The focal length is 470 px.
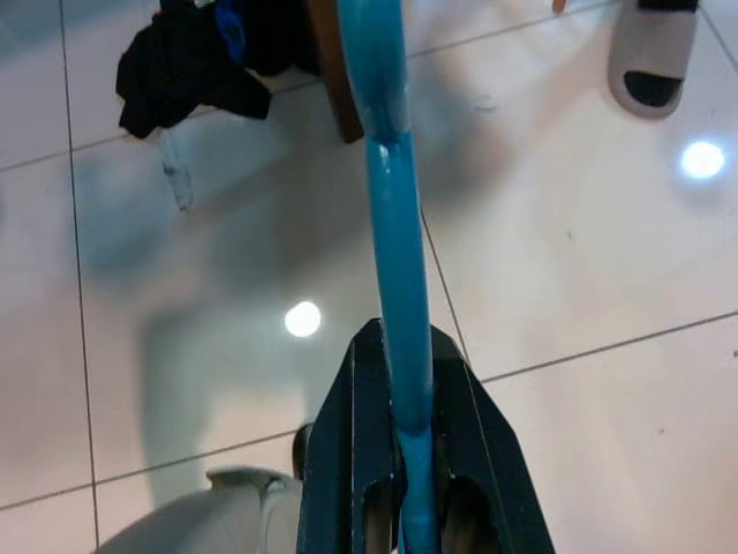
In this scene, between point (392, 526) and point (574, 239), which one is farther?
point (574, 239)

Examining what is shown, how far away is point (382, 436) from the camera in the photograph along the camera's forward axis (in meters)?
0.070

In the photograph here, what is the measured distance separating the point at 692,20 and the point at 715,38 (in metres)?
0.052

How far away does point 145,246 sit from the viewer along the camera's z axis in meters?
0.817

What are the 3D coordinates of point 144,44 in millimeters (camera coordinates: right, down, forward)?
(-427, -425, 888)

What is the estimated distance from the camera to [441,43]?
0.869 metres

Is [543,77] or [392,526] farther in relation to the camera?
[543,77]

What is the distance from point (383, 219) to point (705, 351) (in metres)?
0.775

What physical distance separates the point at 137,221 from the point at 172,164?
0.391 feet

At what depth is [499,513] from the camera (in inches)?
2.46

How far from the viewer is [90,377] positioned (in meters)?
0.748

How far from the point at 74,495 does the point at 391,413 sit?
2.691 ft

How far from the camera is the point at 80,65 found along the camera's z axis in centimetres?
92.8

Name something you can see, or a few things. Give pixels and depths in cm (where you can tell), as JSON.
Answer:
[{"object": "blue hanger", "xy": [392, 221]}, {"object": "white floor", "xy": [577, 231], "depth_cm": 74.0}]

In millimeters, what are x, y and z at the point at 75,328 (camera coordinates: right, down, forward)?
(-493, 101, 782)

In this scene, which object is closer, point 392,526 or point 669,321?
point 392,526

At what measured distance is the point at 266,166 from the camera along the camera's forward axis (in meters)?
0.837

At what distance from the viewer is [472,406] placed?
3.05 inches
